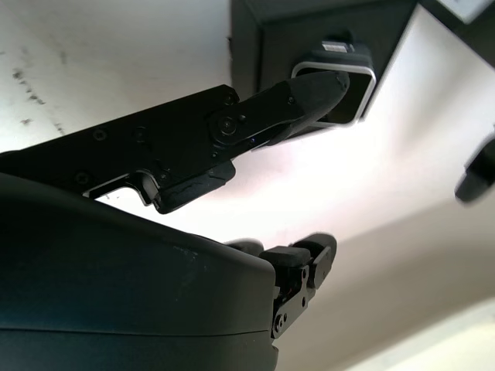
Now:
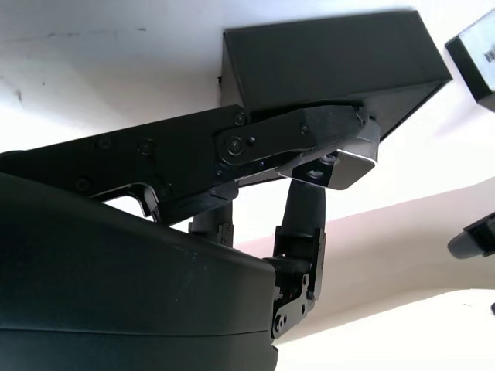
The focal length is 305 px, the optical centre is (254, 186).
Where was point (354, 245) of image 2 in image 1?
[374, 270]
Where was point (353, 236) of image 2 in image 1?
[371, 260]
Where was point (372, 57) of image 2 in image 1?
out of view
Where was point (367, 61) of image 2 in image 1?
out of view
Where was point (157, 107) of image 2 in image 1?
[176, 72]
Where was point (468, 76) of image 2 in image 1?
[440, 17]
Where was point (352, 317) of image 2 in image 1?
[386, 345]
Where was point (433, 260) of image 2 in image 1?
[459, 276]
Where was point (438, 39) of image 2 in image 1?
out of view
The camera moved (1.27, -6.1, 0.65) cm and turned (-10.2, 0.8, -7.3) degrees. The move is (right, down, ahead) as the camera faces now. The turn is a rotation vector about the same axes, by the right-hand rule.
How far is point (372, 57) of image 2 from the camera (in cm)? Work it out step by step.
In image 1: out of view, so can't triangulate
Estimated depth ≈ 11.8 cm
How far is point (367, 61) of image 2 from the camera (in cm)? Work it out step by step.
In image 1: out of view, so can't triangulate
Estimated depth ≈ 11.7 cm
